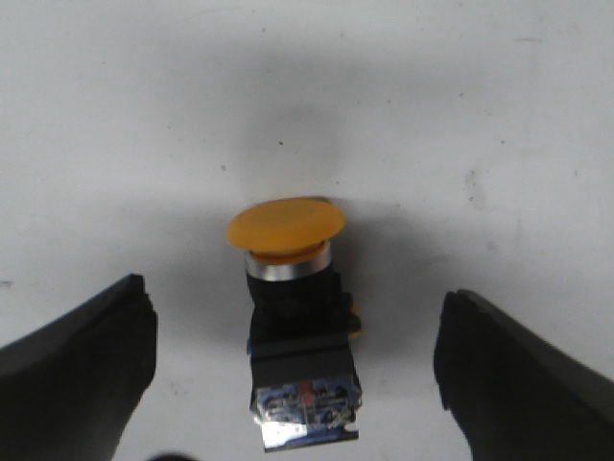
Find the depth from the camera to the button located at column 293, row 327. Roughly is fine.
153 mm.

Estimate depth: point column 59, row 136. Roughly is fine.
163 mm.

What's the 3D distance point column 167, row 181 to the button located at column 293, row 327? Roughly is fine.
68 mm.

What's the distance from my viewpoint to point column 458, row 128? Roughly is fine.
170 mm.

